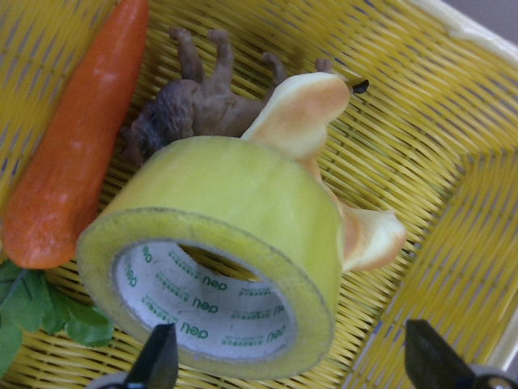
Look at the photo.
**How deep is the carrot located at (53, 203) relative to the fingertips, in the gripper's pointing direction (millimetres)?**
Still 22 millimetres.

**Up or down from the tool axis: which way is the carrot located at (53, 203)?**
The gripper should go up.

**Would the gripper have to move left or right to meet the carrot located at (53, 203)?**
Pretty sure it's left.

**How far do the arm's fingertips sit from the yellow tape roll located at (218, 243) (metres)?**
Looks like 0.057 metres.

